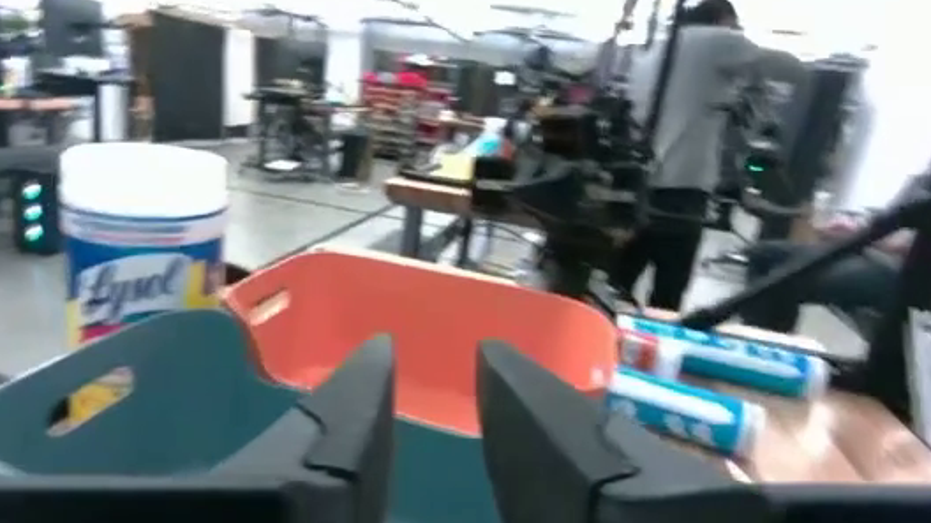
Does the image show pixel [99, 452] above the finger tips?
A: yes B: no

B: no

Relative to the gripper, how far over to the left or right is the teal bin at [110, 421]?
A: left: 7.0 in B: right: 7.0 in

A: left: 7.0 in

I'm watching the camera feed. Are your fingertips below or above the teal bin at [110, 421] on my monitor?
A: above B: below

A: above

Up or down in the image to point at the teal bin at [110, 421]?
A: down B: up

A: down

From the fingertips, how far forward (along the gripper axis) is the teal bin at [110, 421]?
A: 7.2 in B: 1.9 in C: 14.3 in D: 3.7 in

A: 7.2 in

